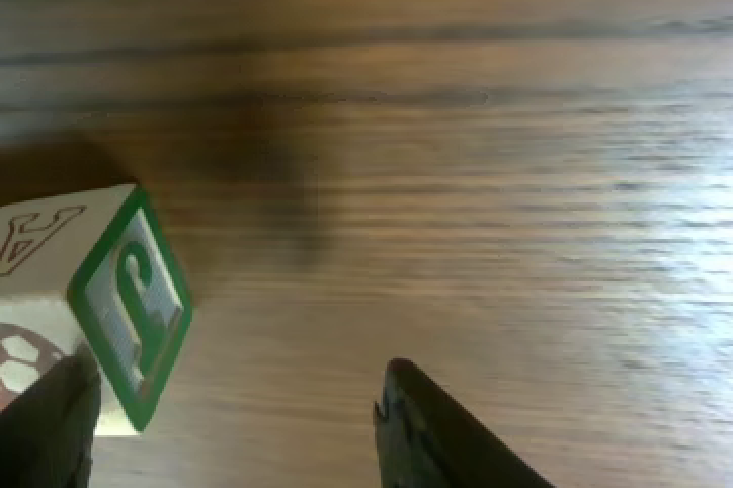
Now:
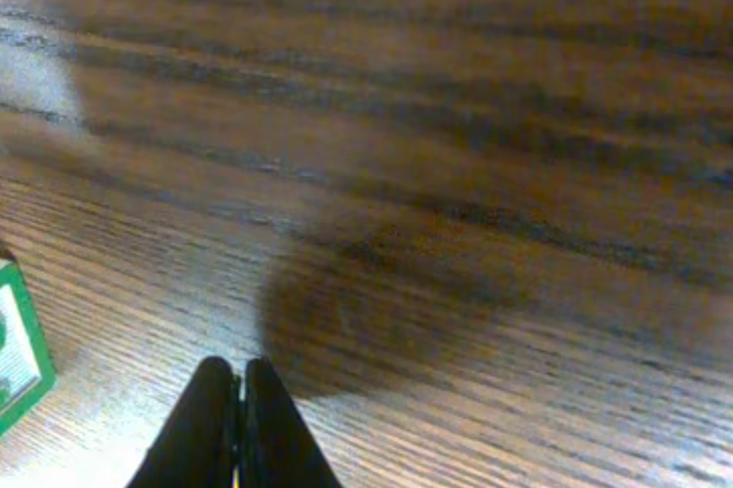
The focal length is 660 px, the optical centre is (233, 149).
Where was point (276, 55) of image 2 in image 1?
out of view
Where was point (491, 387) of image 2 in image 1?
[465, 178]
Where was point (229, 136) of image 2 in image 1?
[220, 29]
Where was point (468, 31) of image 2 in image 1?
out of view
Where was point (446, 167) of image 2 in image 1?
[408, 4]
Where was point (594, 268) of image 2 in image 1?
[526, 53]
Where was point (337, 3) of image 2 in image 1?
out of view
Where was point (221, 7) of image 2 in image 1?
out of view
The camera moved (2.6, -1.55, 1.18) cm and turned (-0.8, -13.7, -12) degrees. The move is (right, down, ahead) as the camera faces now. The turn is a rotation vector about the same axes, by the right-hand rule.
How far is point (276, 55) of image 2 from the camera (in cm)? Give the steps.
Same point in image 1: out of view, so can't triangulate
Estimated depth ≈ 7.6 cm
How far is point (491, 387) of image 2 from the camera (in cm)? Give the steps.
Same point in image 1: (465, 178)
Lens distortion: small
Corrected for the turn = (465, 178) rotated by (0.8, 13.7, 12) degrees = (649, 243)
Shift in x = 649 - 491 = 158 px
Pixels from centre = 649 - 233 = 416 px
Depth = (focal length * move right - pixels from centre * move ahead) / shift = (660 * 2.6 - 416 * 1.18) / 158 = (1716 - 490.88) / 158 = 1225.12 / 158 = 7.8 cm
